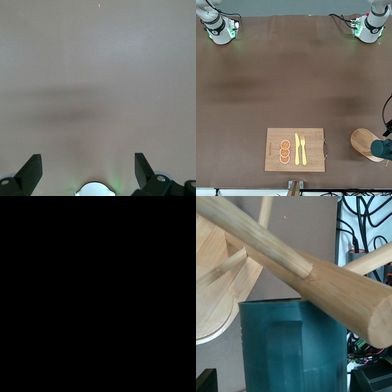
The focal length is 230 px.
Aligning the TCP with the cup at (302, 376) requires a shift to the right.
